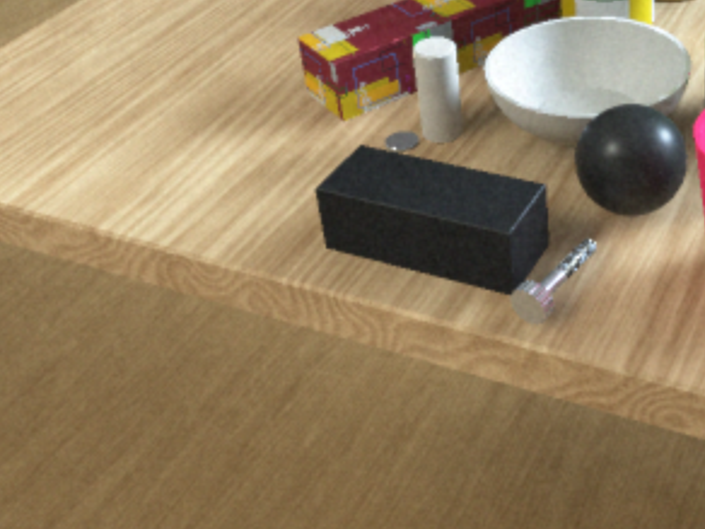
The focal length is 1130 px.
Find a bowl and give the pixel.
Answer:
(583,73)

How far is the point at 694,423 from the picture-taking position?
47.8 cm

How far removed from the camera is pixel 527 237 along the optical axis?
52.6 centimetres

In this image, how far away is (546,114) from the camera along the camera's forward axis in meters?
0.579

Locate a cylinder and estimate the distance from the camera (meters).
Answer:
(438, 90), 0.619 meters

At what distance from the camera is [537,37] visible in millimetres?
660

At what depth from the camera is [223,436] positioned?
1531 mm

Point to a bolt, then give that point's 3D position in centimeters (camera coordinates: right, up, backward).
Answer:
(539, 295), at (8.4, -1.4, -50.2)

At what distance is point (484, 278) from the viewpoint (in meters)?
0.532
